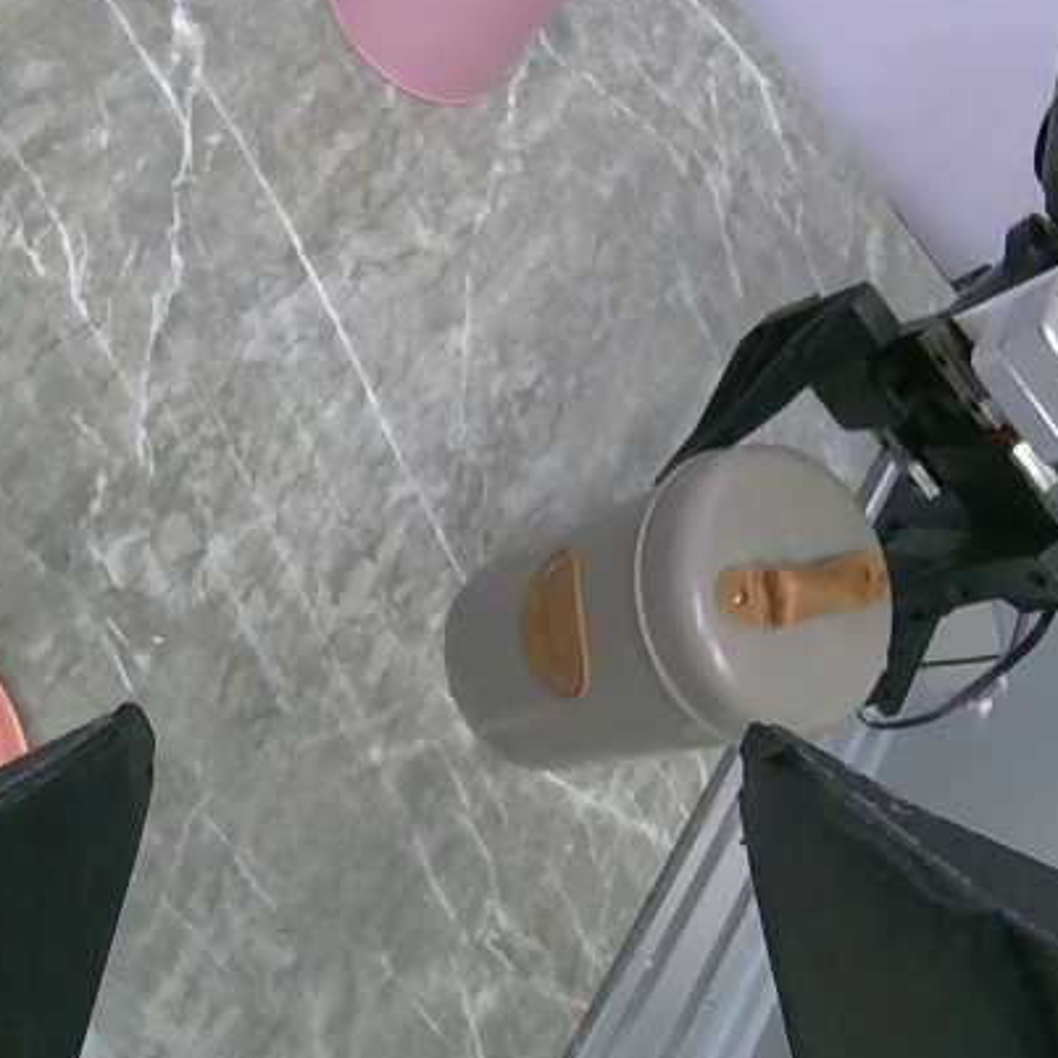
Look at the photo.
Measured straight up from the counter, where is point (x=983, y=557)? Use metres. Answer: 0.19 metres
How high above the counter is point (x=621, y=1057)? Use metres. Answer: 0.00 metres
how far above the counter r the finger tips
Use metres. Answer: 0.27 metres
